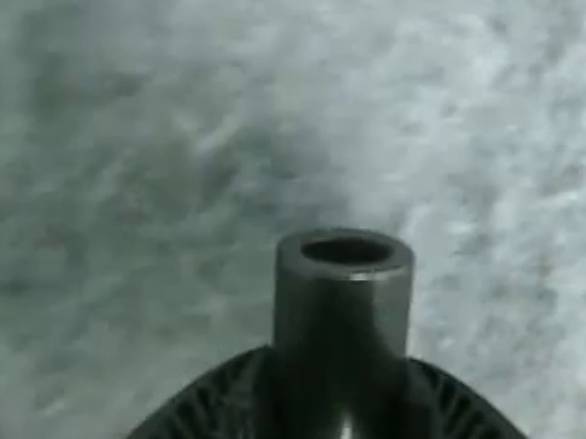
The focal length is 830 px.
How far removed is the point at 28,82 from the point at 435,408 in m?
0.093

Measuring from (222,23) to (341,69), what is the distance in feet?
0.074

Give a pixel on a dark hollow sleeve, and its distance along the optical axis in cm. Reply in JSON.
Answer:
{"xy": [343, 355], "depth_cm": 10.9}

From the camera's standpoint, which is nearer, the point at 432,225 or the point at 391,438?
the point at 391,438

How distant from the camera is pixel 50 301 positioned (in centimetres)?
15.6

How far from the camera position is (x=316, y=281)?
0.106 metres

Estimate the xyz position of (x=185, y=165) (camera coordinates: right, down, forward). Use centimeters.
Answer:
(-1.9, -1.0, 14.9)

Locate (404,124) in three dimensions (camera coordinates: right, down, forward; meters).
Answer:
(0.019, -0.016, 0.141)

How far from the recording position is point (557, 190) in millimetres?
136

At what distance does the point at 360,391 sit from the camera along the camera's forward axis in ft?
0.363

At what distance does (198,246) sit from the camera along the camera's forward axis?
150 mm

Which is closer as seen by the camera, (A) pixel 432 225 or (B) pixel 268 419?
(B) pixel 268 419

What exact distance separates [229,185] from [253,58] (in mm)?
22

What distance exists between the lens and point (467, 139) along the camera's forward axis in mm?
139

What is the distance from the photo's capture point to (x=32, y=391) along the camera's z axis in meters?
0.158

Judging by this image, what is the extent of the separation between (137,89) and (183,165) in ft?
0.051

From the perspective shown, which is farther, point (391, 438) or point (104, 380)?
point (104, 380)

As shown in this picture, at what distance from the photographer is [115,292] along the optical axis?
0.153 meters
